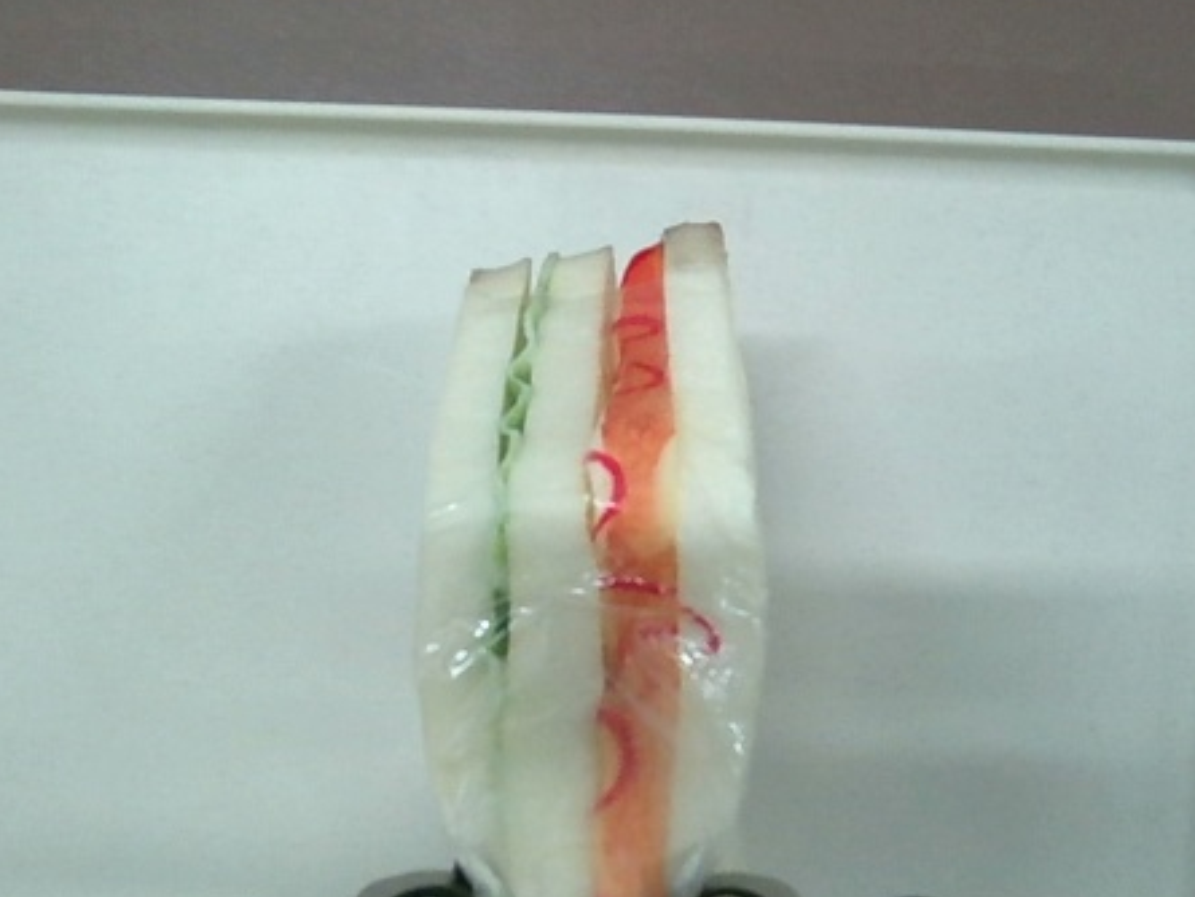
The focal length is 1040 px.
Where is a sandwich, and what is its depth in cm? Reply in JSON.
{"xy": [594, 643], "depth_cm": 14.4}
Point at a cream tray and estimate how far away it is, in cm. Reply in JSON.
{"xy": [124, 508], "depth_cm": 26.8}
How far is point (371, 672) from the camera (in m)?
0.275
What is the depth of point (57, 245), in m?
0.261
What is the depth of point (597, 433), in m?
0.168
